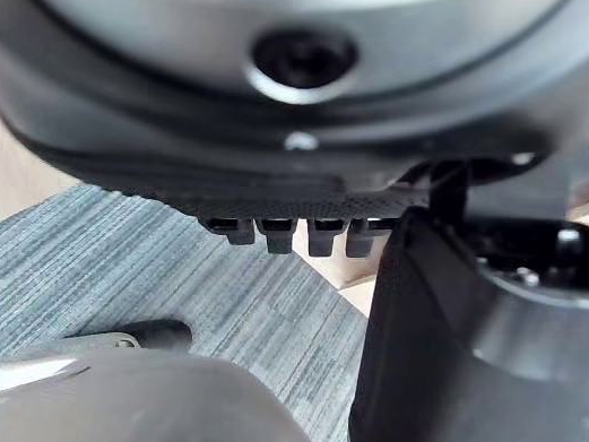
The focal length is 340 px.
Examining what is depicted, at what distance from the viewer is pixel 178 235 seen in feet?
1.967

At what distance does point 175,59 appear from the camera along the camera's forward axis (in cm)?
4.7

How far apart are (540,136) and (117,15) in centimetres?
5.8

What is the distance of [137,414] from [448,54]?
0.095 meters

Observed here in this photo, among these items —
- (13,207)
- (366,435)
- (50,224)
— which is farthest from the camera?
(50,224)

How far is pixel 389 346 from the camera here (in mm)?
57

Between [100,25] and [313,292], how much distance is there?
0.643 m

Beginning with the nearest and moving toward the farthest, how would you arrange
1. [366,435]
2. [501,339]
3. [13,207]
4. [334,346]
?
[501,339]
[366,435]
[13,207]
[334,346]

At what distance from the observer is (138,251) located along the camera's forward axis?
56.7 cm

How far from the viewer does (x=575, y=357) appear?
37mm

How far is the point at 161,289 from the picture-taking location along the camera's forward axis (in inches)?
22.03

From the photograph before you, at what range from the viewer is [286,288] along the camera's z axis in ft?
2.110

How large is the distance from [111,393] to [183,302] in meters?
0.504

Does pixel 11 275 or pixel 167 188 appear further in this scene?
pixel 11 275

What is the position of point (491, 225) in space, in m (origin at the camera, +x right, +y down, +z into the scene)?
(0.031, 0.001, 0.052)

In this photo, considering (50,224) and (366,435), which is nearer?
(366,435)

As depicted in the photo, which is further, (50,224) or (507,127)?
(50,224)

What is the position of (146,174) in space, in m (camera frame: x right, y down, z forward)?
(-0.026, -0.008, 0.061)

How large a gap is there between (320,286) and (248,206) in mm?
609

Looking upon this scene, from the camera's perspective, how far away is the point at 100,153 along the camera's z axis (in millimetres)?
58

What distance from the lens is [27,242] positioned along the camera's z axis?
516 millimetres

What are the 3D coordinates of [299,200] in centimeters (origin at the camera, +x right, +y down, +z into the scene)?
(0.1, -0.4, 7.3)

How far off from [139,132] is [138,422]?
0.217 feet
